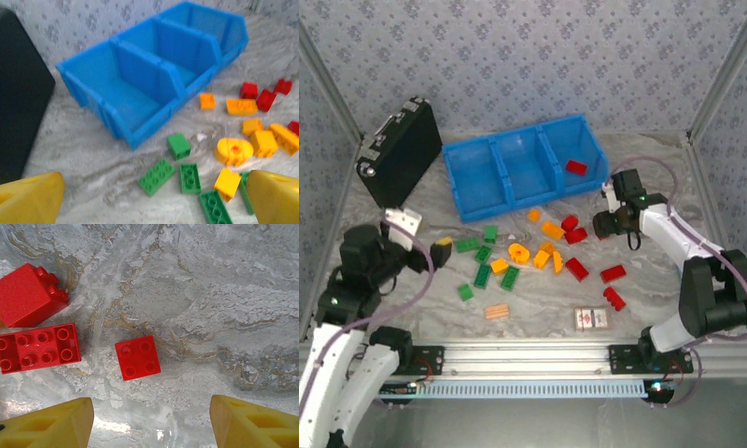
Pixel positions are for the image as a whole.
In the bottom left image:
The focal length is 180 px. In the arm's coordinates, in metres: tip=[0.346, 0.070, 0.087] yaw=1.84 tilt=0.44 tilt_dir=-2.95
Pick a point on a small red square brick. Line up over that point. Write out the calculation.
Small red square brick: at (137, 357)
Spot straight below the gripper: (148, 374)
Gap right in the picture ≈ -0.010 m
Gap up in the picture ≈ 0.018 m
Picture right, in the arm's axes = (cos(yaw), sin(yaw)) = (cos(1.84), sin(1.84)) = (-0.266, 0.964)
Picture up, in the arm's axes = (-sin(yaw), cos(yaw)) = (-0.964, -0.266)
Move = gap right × picture right + gap up × picture up = -0.010 × (-0.266, 0.964) + 0.018 × (-0.964, -0.266) = (-0.015, -0.014) m
New position = tip + move = (0.346, 0.070) + (-0.015, -0.014) = (0.331, 0.056) m
Length of the move = √((-0.015)² + (-0.014)²) = 0.021 m
Lined up before moving (within 0.02 m)? 0.021 ≥ 0.02, so no
